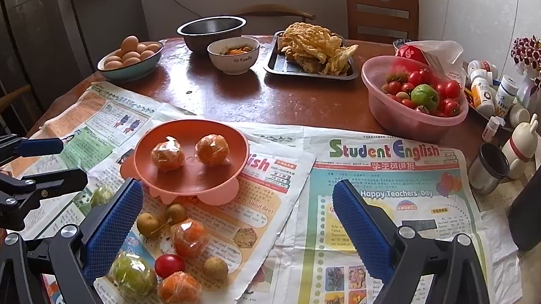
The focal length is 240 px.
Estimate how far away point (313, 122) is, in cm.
37.0
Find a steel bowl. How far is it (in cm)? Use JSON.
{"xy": [198, 37], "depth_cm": 56.1}
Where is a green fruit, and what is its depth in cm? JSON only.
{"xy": [423, 94], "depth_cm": 26.8}
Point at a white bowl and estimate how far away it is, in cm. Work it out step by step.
Position in the image: (232, 65)
Endpoints: (211, 61), (259, 50)
Apparent size = sqrt((259 - 211)^2 + (61 - 50)^2) = 49 px
True size ≈ 10.3 cm
Distance from the camera = focal length * true size / apparent size = 240 * 10.3 / 49 = 50.4 cm
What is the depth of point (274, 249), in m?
0.215
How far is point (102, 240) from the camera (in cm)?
6.9
